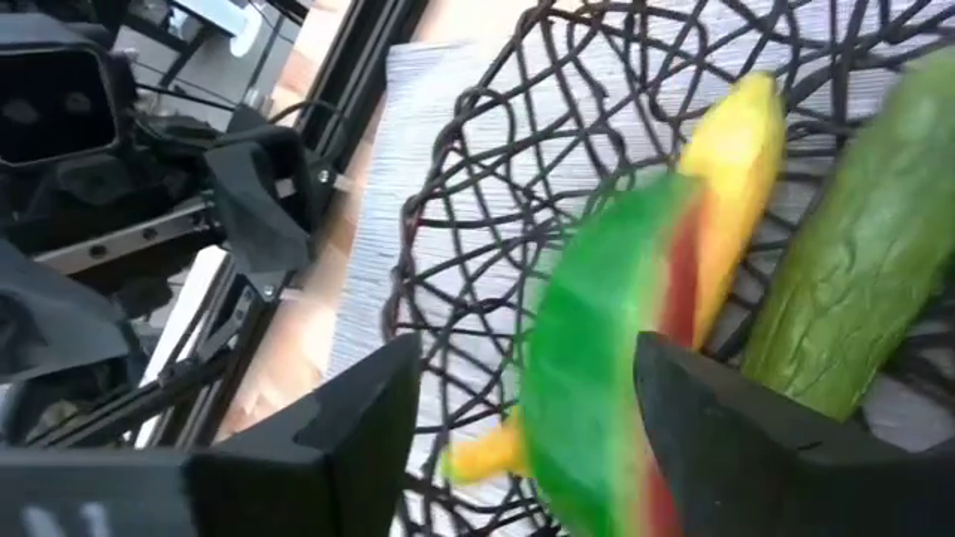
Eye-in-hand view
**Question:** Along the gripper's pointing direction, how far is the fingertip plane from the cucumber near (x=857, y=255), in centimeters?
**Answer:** 4.1 cm

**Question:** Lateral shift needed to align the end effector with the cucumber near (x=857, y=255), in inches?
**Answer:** 4.0 in to the right

